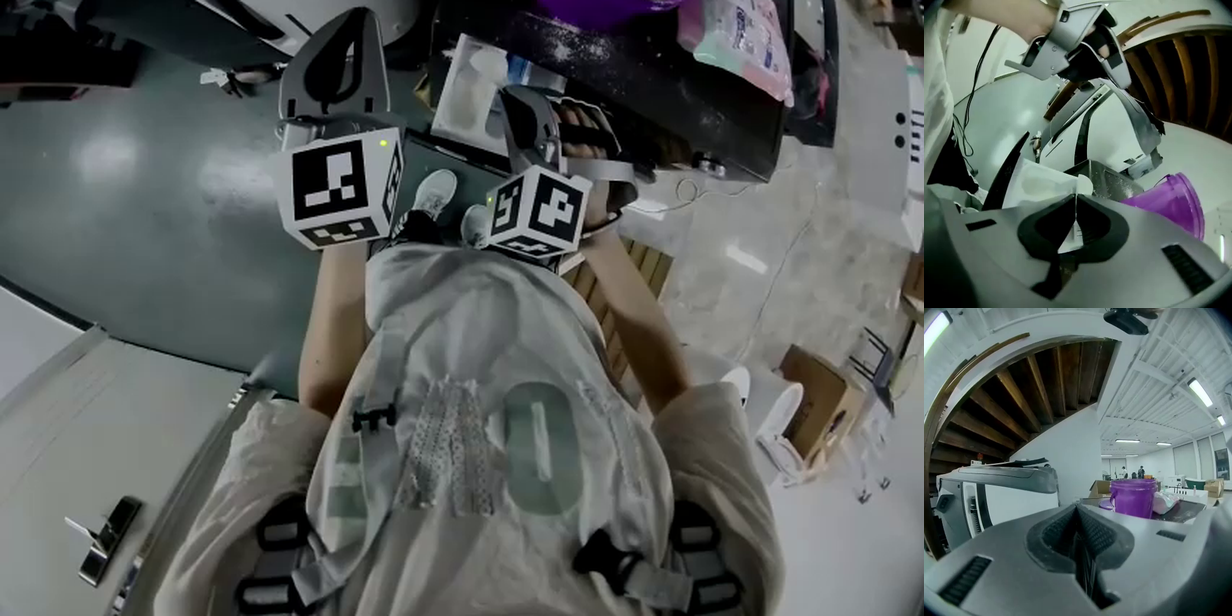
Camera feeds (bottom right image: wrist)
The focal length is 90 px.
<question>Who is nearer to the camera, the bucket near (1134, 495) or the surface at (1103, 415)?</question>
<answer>The bucket near (1134, 495)</answer>
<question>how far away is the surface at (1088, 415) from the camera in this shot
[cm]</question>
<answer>Roughly 170.2 cm</answer>
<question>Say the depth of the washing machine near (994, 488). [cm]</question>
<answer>Roughly 23.2 cm</answer>
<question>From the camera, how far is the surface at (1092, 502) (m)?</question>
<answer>Roughly 0.562 m</answer>
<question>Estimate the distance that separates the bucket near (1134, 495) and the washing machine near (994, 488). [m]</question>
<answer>Roughly 0.439 m</answer>
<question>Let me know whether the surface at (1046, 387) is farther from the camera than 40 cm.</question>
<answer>Yes</answer>
